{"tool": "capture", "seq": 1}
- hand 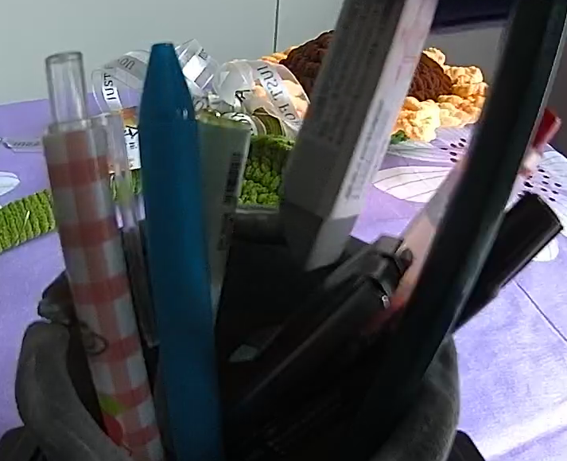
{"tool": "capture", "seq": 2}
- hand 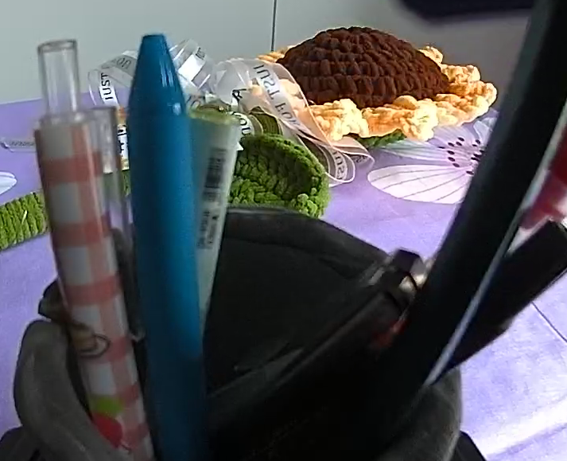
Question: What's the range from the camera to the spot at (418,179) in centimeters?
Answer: ~34.7 centimeters

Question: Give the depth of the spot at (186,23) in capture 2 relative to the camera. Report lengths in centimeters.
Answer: ~62.6 centimeters

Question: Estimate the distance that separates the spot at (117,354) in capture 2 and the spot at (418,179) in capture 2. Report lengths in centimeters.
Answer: ~30.7 centimeters

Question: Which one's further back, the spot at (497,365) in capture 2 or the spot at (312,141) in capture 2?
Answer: the spot at (312,141) in capture 2

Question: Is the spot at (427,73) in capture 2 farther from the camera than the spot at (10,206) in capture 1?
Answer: yes

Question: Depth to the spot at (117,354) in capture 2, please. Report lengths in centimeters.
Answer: ~7.2 centimeters

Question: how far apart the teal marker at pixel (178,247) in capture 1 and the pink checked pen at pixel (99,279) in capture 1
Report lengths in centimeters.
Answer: ~1.3 centimeters

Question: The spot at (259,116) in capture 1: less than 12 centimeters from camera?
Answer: no

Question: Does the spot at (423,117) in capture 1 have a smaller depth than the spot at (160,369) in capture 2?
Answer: no

